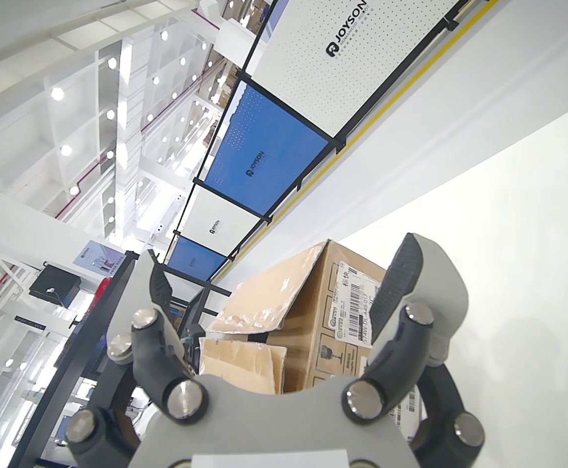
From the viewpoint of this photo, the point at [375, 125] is 198 centimeters away.
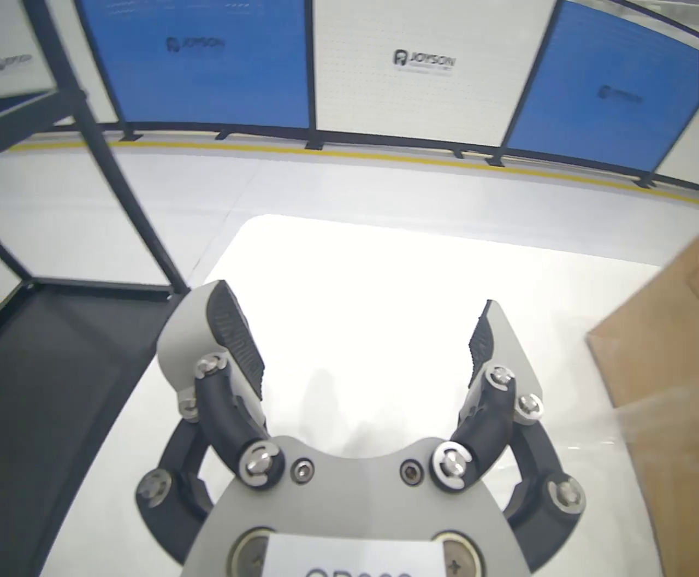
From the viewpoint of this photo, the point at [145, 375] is 20 centimeters away.
